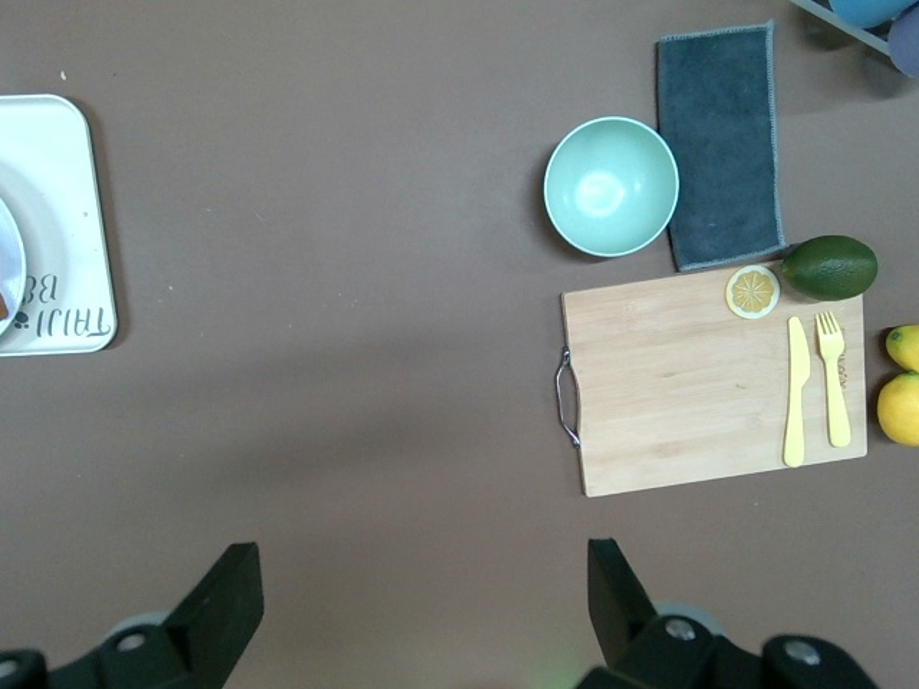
**If the arm reached for the image centre instead of the blue bowl at x=610, y=187, which way would it need to shift to reach the blue bowl at x=610, y=187, right or left?**
right

**To push the blue bowl at x=610, y=187 off the farther of the photo's left and right edges, which side of it do I poke, left or right?**
right

